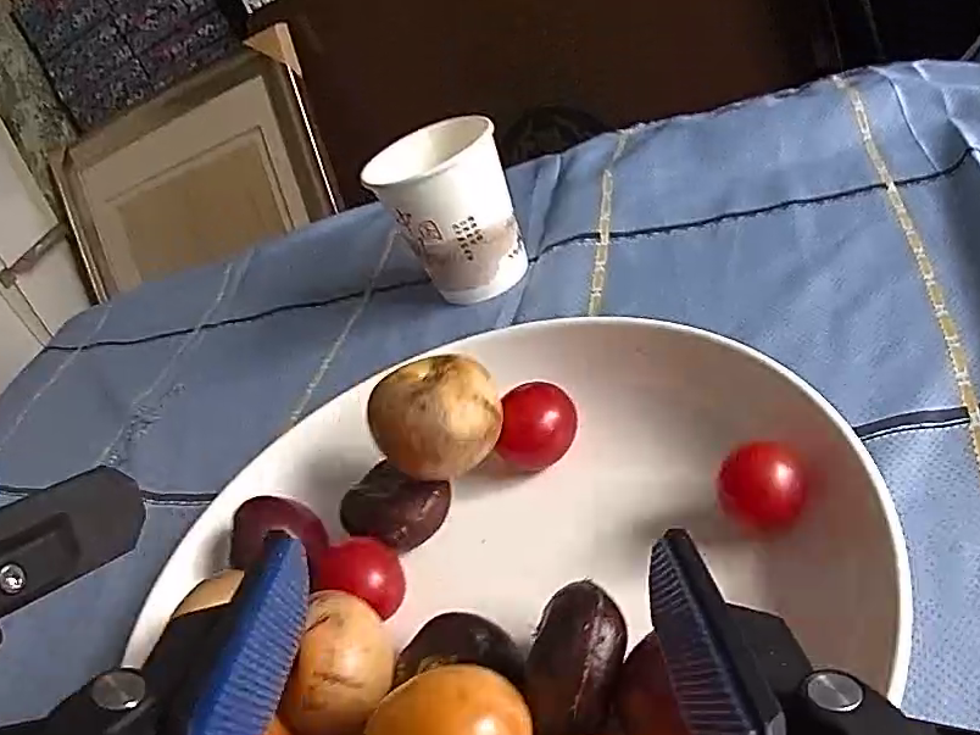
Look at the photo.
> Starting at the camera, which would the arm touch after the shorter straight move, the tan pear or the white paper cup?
The tan pear.
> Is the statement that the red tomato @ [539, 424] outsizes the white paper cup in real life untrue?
Yes.
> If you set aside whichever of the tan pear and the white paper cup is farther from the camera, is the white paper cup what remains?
No.
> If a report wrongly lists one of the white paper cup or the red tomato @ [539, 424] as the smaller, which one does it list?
The white paper cup.
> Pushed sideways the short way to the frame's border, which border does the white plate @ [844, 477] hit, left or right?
Right.
